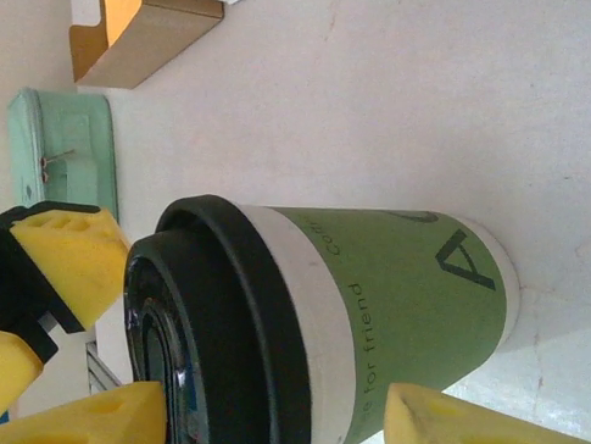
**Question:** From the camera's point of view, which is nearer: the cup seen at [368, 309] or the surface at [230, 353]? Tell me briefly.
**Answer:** The surface at [230, 353].

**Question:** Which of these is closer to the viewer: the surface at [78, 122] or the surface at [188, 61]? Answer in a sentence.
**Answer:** I'd say the surface at [188, 61].

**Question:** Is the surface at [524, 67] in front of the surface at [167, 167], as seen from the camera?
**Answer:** yes

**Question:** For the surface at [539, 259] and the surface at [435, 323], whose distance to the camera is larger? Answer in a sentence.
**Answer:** The surface at [539, 259] is further.

